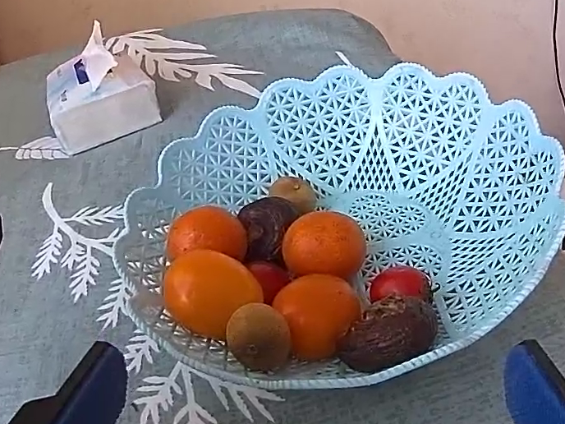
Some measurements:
With x growing to the right, is centre_x minus the light blue lattice basket at (450, 181)'s x less than zero? Answer: Yes
If x were measured rightward from the left edge, which of the dark fruit at (396, 329) and the image centre would have the higher x, the centre or the object? Answer: The object
Suppose someone pokes the red tomato at (405, 281) so it slides right in the picture; does it go away from the centre or toward the centre of the frame? Answer: Away from the centre
